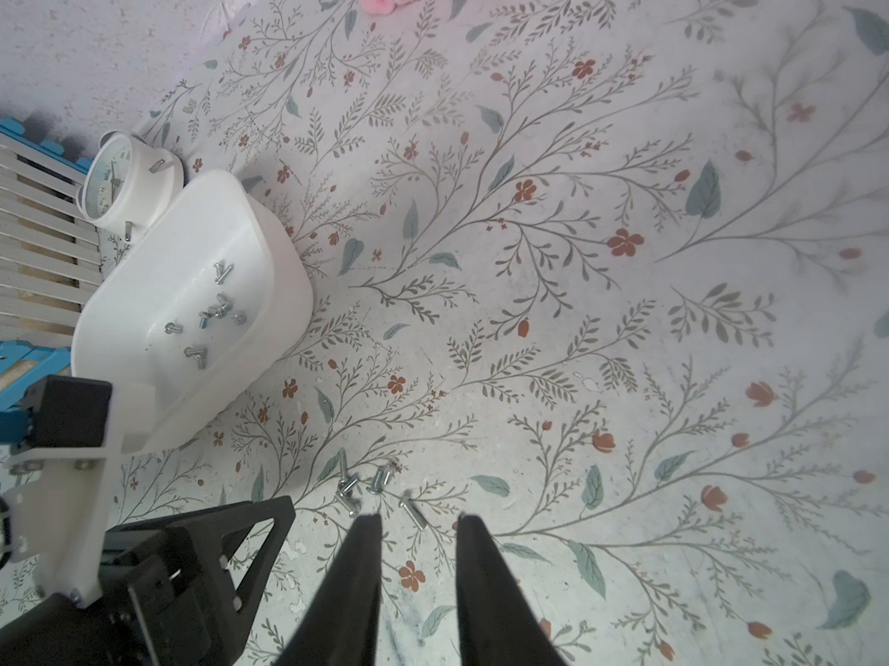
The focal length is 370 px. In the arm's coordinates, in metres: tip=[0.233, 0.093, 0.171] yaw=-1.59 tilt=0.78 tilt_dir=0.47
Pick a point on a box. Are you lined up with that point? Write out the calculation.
Box: at (269, 271)
Spot straight below the gripper: (526, 462)
Offset right in the image ≈ -0.164 m
Offset up in the image ≈ 0.122 m
Image right, in the arm's axes = (cos(yaw), sin(yaw)) = (cos(-1.59), sin(-1.59)) = (-0.019, -1.000)
Image up, in the arm's axes = (-sin(yaw), cos(yaw)) = (1.000, -0.019)
Move = offset right × image right + offset up × image up = -0.164 × (-0.019, -1.000) + 0.122 × (1.000, -0.019) = (0.125, 0.162) m
Target = tip + move = (0.233, 0.093) + (0.125, 0.162) = (0.358, 0.255) m
Distance to move = √(0.125² + 0.162²) = 0.205 m
Lined up (within 0.02 m)? 0.205 ≥ 0.02, so no
